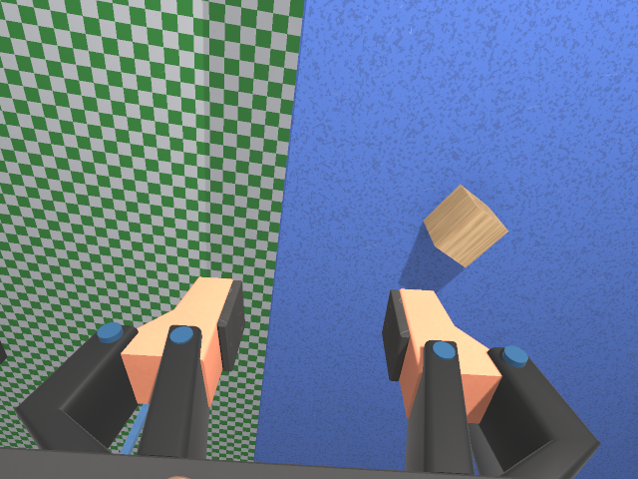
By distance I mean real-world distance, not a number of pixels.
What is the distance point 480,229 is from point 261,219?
1.033 m

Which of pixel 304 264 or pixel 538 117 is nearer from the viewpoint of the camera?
pixel 538 117

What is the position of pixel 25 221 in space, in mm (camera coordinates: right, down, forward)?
(-1072, -67, 1327)

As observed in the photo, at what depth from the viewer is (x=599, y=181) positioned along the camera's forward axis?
35.6 centimetres

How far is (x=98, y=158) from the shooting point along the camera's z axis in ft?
3.914

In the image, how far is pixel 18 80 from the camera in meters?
1.071

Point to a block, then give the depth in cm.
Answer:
[464,227], 33.0 cm

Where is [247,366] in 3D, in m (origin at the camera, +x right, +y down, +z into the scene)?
(-0.339, 0.604, 1.727)

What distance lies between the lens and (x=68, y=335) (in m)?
1.643

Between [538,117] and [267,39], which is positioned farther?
[267,39]

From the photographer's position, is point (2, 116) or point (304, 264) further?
point (2, 116)

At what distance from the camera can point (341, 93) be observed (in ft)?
1.045

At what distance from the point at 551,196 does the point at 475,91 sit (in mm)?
140

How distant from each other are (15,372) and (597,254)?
2365mm

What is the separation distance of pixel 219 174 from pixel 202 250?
12.94 inches

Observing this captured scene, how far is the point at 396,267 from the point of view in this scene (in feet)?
1.369

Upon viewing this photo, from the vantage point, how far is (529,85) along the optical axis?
312 mm

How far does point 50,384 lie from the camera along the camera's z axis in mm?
66
